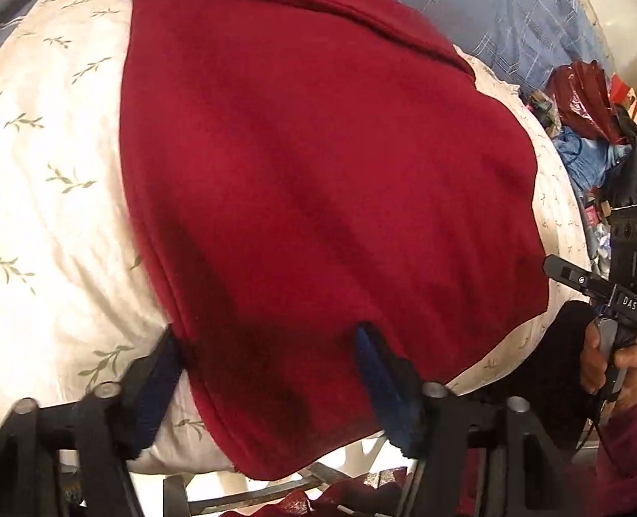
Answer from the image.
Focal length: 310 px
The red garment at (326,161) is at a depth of 141 millimeters.
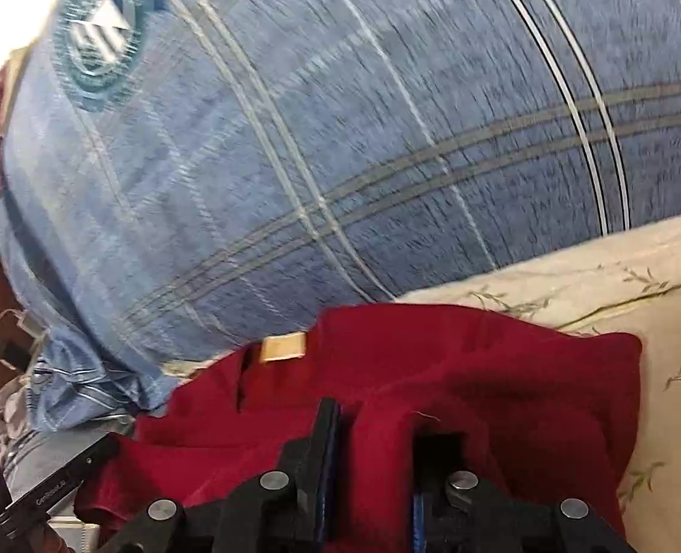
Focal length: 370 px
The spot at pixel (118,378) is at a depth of 421 millimeters.
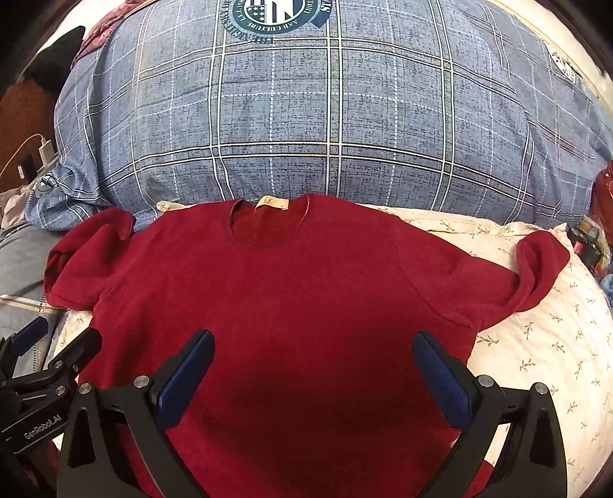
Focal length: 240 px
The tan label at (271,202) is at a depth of 286 millimeters.
